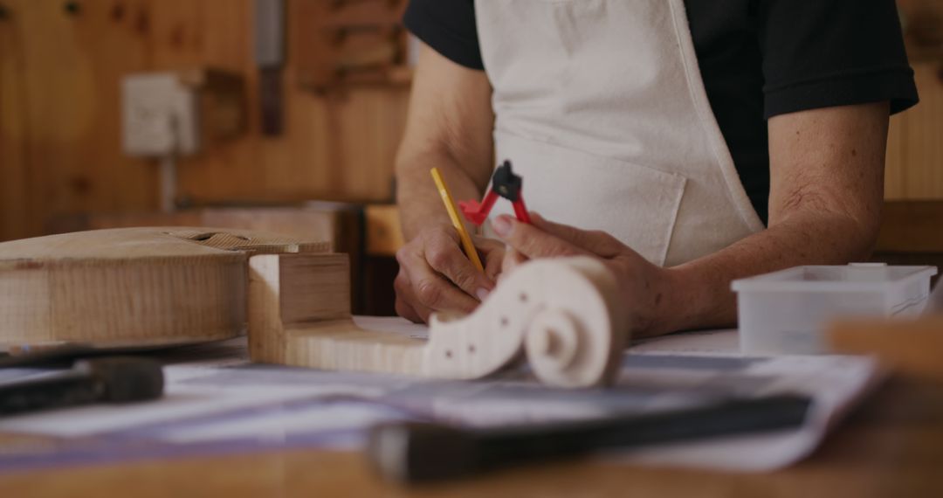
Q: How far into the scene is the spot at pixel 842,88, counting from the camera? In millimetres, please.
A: 1497 mm
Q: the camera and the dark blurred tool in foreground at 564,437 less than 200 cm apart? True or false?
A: true
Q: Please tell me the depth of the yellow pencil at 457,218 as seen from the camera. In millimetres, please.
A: 1369 mm
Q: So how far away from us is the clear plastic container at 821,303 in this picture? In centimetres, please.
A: 112.9 cm
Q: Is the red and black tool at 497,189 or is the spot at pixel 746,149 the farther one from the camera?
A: the spot at pixel 746,149
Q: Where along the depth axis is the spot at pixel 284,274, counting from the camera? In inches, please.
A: 44.8 in
